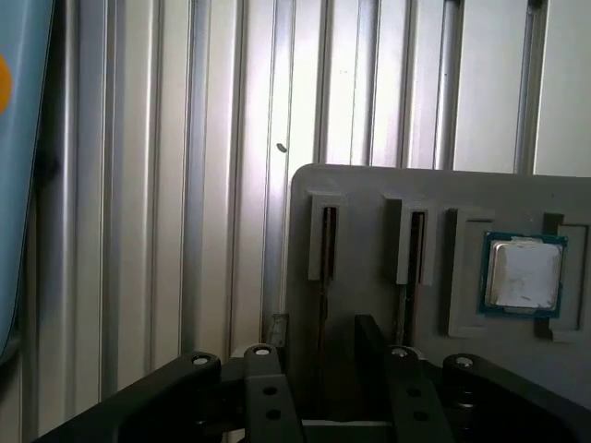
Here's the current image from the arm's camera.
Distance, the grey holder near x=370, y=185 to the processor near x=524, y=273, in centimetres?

7.8 centimetres

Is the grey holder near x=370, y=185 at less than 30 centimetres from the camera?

yes

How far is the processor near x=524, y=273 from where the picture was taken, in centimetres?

15.9 centimetres

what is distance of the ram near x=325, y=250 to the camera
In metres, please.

0.149 metres

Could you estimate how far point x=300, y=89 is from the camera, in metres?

0.174 metres

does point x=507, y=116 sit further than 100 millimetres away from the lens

yes

